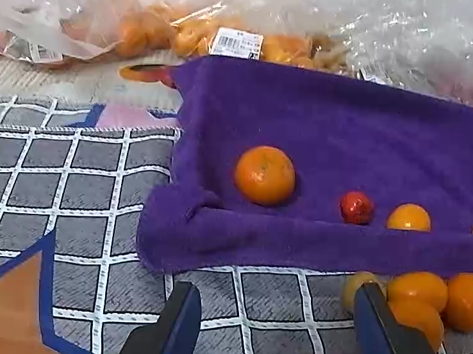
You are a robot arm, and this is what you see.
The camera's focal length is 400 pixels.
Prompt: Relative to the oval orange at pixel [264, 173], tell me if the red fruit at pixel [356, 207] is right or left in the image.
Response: right

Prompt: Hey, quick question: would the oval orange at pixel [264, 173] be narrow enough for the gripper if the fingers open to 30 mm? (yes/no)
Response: No

